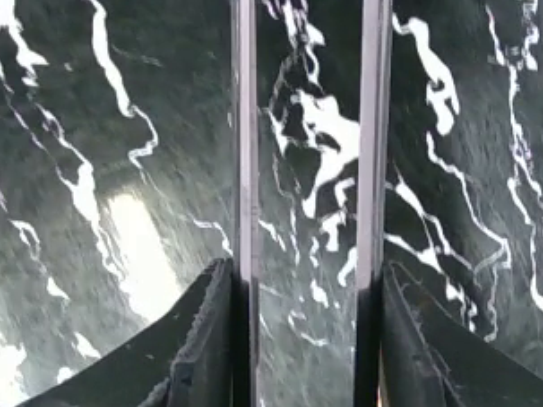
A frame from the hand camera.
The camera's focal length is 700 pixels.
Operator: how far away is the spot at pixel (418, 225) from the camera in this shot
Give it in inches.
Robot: Approx. 13.0 in.
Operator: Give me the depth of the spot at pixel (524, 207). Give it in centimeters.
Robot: Approx. 32.2 cm.
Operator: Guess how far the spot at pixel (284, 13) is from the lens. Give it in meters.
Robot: Approx. 0.317 m.
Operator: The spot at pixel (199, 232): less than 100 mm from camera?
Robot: Nope.
